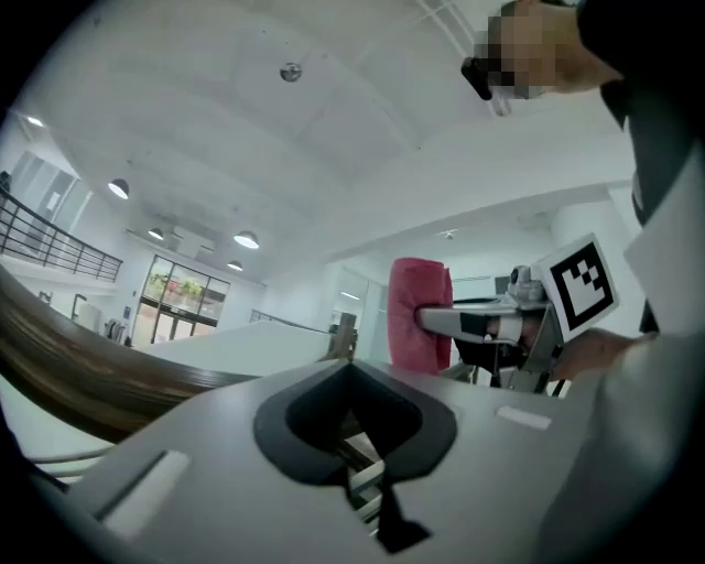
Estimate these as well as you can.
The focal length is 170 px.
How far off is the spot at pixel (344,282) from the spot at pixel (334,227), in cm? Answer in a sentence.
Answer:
In the real scene, the spot at pixel (334,227) and the spot at pixel (344,282) are separated by 122.5 centimeters, point to point.
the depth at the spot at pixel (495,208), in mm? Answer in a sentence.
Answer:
From the lens, the spot at pixel (495,208) is about 931 millimeters away.
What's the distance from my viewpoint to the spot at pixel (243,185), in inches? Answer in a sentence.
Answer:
The estimated depth of the spot at pixel (243,185) from the camera is 109.8 inches.
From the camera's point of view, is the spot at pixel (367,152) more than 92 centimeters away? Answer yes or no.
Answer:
yes
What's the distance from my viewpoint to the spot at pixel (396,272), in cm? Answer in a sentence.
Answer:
In this image, the depth of the spot at pixel (396,272) is roughly 16.9 centimeters.
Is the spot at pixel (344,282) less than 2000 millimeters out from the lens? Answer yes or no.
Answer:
no
